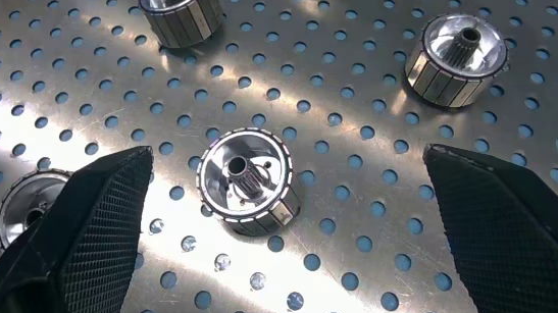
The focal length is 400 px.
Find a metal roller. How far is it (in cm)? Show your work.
Position in the image: (457, 57)
Opposite edges: (434, 103), (479, 18)
Apparent size = sqrt((479 - 434)^2 + (103 - 18)^2) = 96 px
Physical size: about 4.3 cm
Distance = focal length * physical size / apparent size = 400 * 4.3 / 96 = 17.9 cm
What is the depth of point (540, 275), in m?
0.063
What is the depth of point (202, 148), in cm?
18.7
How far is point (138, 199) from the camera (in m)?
0.094
